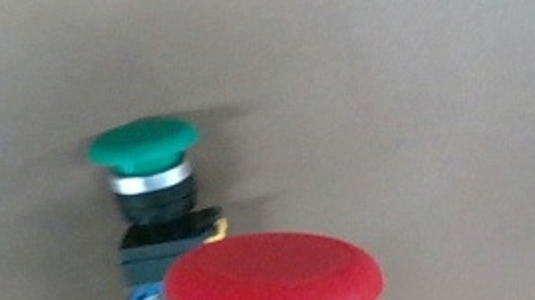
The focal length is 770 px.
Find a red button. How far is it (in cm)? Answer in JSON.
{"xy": [271, 289], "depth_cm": 13.7}
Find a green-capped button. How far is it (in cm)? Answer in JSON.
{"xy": [142, 148], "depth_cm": 26.1}
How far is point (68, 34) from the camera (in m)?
0.277
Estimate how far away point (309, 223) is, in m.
0.309
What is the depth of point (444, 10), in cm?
28.2
